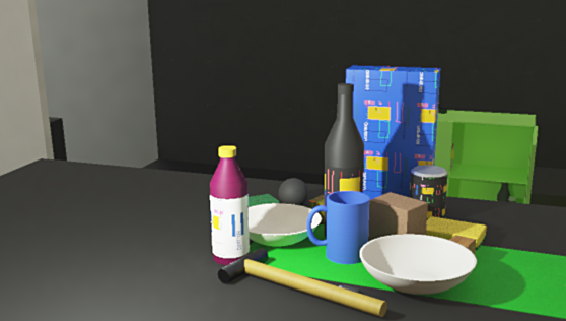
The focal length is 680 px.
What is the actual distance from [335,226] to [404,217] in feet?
0.425

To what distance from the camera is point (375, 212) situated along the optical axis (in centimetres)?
129.1

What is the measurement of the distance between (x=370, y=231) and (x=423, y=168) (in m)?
0.209

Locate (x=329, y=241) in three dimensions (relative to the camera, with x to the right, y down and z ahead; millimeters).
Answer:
(84, 147, 1243)

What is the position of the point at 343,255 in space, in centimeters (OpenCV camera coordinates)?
(10.9, 17.1, 122.8)

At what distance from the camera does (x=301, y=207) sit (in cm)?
140.2

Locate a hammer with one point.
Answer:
(299, 283)

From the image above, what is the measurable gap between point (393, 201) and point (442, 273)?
17.4 centimetres

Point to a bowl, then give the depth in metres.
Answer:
(417,262), 1.214 metres

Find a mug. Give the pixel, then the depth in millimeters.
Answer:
[343, 226], 1213 millimeters

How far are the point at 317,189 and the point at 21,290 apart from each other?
2.453ft

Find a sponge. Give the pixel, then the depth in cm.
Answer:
(455,229), 132.3 cm

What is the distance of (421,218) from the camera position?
127.5cm

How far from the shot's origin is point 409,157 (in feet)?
4.812

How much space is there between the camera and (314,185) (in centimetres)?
167.8

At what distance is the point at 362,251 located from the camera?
1170 millimetres

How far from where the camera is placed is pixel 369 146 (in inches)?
58.60

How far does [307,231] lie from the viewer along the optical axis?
124.7 centimetres
